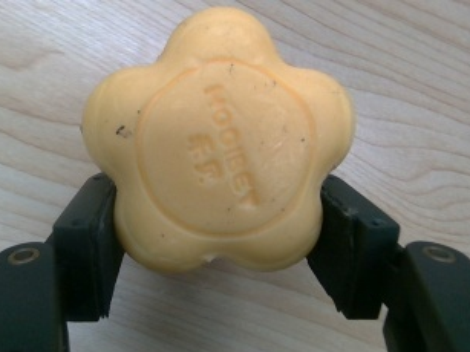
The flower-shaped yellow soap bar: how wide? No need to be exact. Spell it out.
six centimetres

